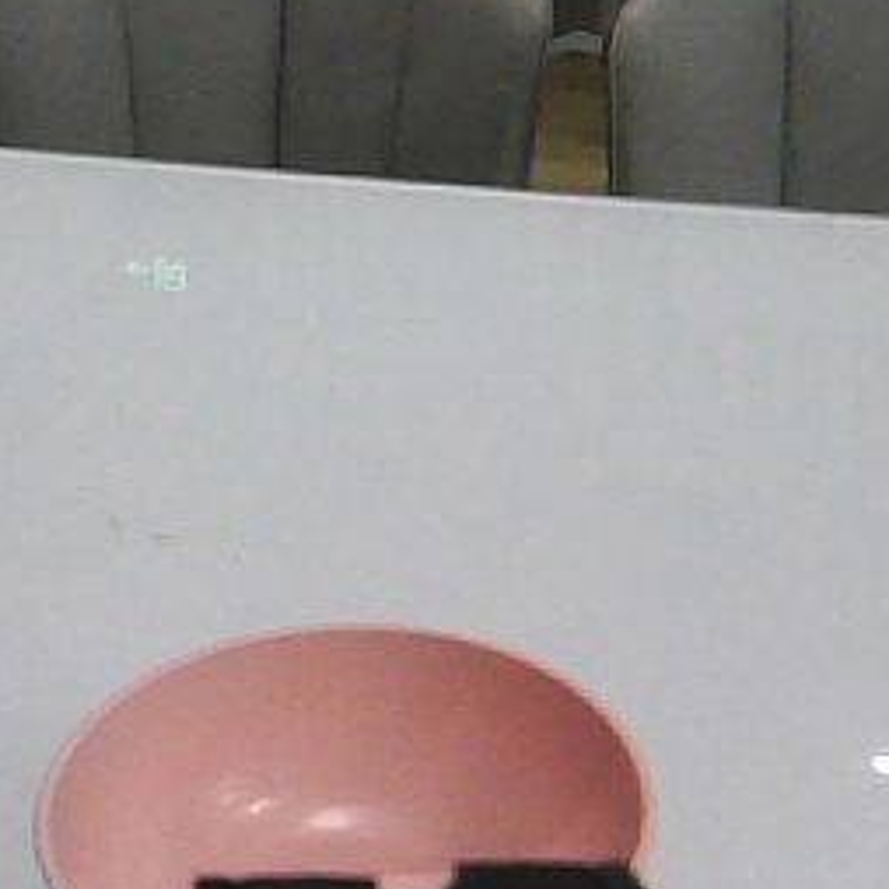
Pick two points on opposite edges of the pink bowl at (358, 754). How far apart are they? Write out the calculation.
True size ≈ 13.5 cm
Edges: (36, 833), (646, 781)
Size in the image = sqrt((646 - 36)^2 + (833 - 781)^2) = 612 px
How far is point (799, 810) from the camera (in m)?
0.463
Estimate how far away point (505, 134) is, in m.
1.290
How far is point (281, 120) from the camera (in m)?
1.456
